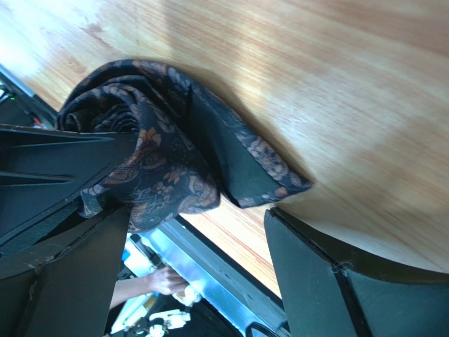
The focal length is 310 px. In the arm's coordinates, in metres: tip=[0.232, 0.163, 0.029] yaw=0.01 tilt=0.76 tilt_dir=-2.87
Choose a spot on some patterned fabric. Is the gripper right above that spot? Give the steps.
Patterned fabric: pixel (138, 98)
Going straight down, the gripper lands at: (203, 202)
Error right in the image ≈ -0.039 m
Error up in the image ≈ 0.042 m
Image right, in the arm's axes = (cos(yaw), sin(yaw)) = (cos(0.01), sin(0.01)) = (1.000, 0.010)
Image up, in the arm's axes = (-sin(yaw), cos(yaw)) = (-0.010, 1.000)
Move = error right × image right + error up × image up = -0.039 × (1.000, 0.010) + 0.042 × (-0.010, 1.000) = (-0.039, 0.042) m
New position = tip + move = (0.232, 0.163) + (-0.039, 0.042) = (0.193, 0.205) m
Length of the move = √((-0.039)² + 0.042²) = 0.057 m
Lined up (within 0.02 m)? 0.057 ≥ 0.02, so no
